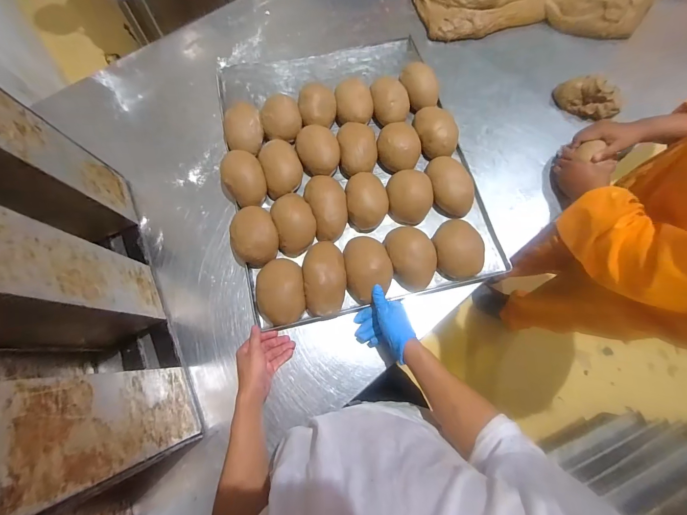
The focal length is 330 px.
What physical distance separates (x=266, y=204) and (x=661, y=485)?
4.208ft

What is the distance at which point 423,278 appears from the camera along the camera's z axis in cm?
68.9

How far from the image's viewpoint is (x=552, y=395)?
58.00 inches

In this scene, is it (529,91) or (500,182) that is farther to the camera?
(529,91)

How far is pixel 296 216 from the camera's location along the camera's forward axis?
69.5 cm

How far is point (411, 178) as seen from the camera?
0.734m

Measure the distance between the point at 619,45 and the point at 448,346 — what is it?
1.256m

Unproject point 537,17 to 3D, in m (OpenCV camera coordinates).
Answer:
(0.573, -0.710, 0.970)

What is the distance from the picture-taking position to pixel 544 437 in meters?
1.436

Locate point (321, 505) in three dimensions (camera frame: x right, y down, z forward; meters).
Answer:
(-0.018, 0.199, 0.264)

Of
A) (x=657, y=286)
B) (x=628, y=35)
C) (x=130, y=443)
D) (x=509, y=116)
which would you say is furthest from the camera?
(x=628, y=35)

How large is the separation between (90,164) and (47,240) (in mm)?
273

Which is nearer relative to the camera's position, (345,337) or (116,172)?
(345,337)

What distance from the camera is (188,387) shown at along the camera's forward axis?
2.046 feet

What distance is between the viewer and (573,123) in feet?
2.810

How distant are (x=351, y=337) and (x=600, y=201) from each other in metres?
0.571

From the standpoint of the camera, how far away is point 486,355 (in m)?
1.549

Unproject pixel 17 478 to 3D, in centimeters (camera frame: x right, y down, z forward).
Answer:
(-28.9, 19.6, 29.1)

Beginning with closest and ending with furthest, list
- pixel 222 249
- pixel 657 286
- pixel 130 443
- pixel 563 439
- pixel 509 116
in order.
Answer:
1. pixel 130 443
2. pixel 657 286
3. pixel 222 249
4. pixel 509 116
5. pixel 563 439

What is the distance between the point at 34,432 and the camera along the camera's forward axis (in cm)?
32.4

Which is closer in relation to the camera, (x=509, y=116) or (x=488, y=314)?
(x=509, y=116)

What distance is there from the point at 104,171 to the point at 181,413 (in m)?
0.520

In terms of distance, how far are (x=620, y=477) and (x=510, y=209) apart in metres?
0.868
